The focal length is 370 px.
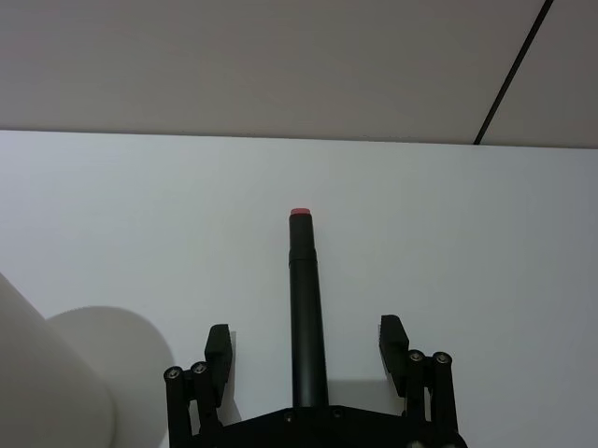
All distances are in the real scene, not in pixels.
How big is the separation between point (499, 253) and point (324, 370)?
0.435 ft

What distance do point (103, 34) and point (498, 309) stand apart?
10.94 inches

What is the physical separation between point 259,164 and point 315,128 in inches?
1.97

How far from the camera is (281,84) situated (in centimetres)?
24.1

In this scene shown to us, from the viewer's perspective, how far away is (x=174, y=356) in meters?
0.183

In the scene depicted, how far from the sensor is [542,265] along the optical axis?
0.218 meters

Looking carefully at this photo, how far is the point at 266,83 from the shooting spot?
0.790 feet

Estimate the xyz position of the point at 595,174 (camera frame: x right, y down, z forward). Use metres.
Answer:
(0.214, -0.036, 0.261)

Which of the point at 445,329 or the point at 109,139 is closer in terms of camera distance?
the point at 445,329

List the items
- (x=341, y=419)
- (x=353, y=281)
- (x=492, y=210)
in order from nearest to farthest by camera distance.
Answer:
1. (x=341, y=419)
2. (x=353, y=281)
3. (x=492, y=210)

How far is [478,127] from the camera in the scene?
26.4 cm

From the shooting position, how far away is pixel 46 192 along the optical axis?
0.241m

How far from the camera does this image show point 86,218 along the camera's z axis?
23.1cm

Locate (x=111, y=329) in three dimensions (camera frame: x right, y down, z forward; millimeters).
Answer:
(-96, 55, 190)

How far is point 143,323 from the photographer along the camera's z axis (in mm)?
192

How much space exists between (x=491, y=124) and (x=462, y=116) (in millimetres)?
24

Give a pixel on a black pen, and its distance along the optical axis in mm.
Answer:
(304,299), 182 mm

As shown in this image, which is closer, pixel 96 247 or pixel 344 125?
pixel 96 247
